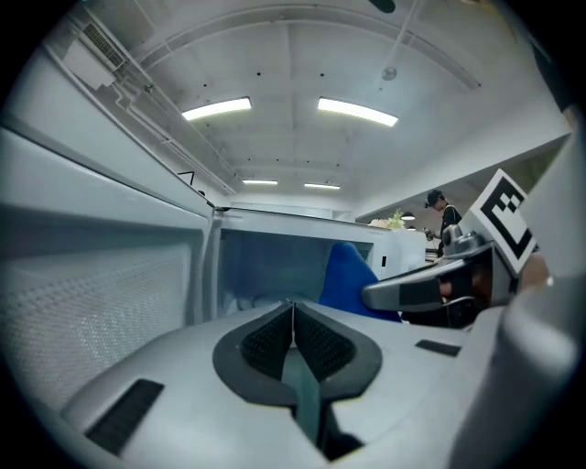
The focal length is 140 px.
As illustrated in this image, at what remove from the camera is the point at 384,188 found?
3836 mm

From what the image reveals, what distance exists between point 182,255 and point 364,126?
4.051m

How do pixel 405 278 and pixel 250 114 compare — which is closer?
pixel 405 278

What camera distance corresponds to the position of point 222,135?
3.304m

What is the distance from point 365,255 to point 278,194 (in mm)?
5884

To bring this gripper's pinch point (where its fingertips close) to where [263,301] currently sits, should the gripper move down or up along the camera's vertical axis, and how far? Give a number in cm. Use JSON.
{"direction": "down", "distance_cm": 12.2}

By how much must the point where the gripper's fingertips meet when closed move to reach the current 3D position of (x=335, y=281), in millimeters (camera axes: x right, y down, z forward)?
(43, 3, 48)

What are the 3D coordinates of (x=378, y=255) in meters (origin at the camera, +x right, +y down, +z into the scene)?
(0.175, 0.041, 0.255)

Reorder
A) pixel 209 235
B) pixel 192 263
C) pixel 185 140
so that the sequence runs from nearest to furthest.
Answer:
1. pixel 192 263
2. pixel 209 235
3. pixel 185 140

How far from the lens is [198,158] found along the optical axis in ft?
10.260

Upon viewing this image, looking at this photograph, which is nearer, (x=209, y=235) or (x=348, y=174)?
(x=209, y=235)

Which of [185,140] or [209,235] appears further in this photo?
[185,140]

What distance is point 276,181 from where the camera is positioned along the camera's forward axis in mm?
5215

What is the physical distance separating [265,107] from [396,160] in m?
3.664

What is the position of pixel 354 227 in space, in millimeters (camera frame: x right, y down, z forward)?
(114, -14, 243)

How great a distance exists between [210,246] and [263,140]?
4532 mm

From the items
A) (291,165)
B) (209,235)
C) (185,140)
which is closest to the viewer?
(209,235)

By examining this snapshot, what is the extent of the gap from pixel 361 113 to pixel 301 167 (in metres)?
3.663

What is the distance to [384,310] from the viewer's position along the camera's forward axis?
4.47 inches

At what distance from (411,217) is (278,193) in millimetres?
5461

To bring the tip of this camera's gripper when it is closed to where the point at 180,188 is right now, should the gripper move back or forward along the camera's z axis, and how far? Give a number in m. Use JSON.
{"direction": "back", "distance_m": 0.023}

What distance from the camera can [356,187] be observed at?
5754mm

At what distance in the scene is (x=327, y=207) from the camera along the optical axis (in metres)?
5.833

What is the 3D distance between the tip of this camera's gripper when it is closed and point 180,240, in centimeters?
12.7

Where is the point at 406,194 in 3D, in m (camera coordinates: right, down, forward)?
(2.916, -1.042, 2.917)

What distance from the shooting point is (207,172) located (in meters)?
3.754

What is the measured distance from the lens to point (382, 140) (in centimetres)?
288.3
